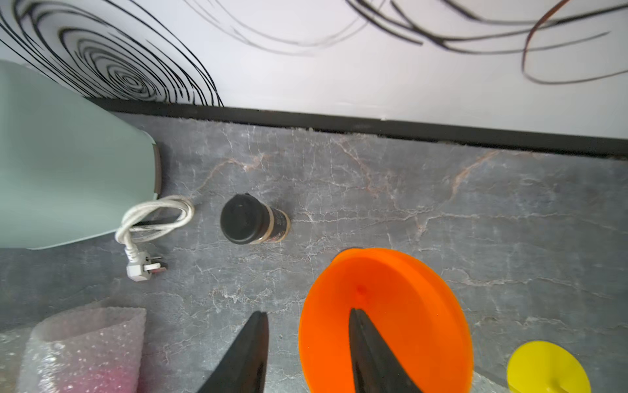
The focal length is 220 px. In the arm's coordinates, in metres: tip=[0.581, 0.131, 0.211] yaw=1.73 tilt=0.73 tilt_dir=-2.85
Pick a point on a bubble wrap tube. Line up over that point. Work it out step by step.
Bubble wrap tube: pixel (83, 347)
Spot straight below the gripper: (326, 281)
Gap right in the picture: about -0.236 m
Gap up in the picture: about -0.055 m
Picture right, in the arm's axes = (cos(yaw), sin(yaw)) = (cos(1.73), sin(1.73)) = (-0.159, 0.987)
Picture up, in the arm's axes = (-sin(yaw), cos(yaw)) = (-0.987, -0.159)
Move = gap right * picture right + gap up * picture up = -0.236 * (-0.159, 0.987) + (-0.055) * (-0.987, -0.159) = (0.092, -0.224) m
Goal = tip + move = (0.581, 0.131) + (0.092, -0.224) = (0.673, -0.093) m
Length of the move = sqrt(0.092^2 + (-0.224)^2) = 0.242 m
Lined up before the move (within 0.02 m)? 0.242 >= 0.02, so no
